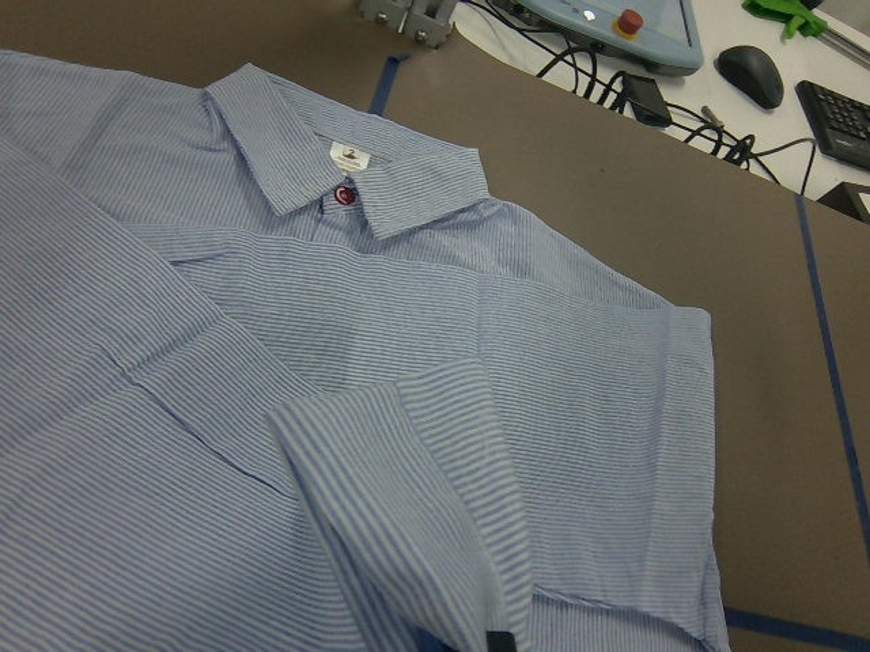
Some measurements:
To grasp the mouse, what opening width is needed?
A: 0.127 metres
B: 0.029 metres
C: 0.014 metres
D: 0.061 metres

D

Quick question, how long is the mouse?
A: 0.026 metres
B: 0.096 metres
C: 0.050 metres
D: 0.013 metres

B

